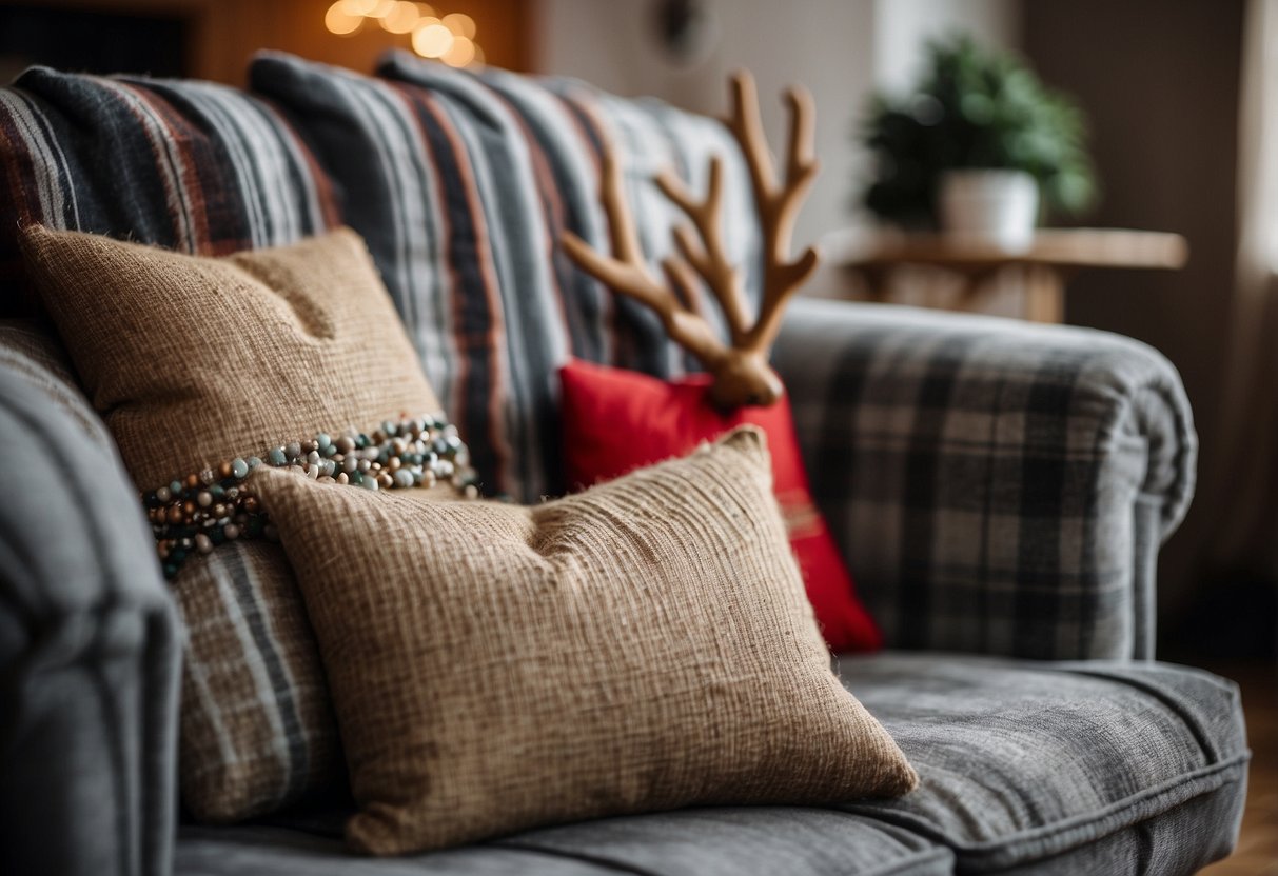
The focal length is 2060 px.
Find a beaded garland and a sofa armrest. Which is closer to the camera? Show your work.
Beaded garland: pixel (321, 461), depth ≈ 163.3 cm
Sofa armrest: pixel (994, 475), depth ≈ 199.9 cm
Comparison: 163.3 < 199.9
Closer: beaded garland
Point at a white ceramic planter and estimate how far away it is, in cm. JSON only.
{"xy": [989, 207], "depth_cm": 299.1}
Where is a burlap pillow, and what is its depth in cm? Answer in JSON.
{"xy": [575, 653], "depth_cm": 150.2}
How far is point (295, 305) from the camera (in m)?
1.70
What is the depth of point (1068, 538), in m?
1.95
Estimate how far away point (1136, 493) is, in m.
1.98
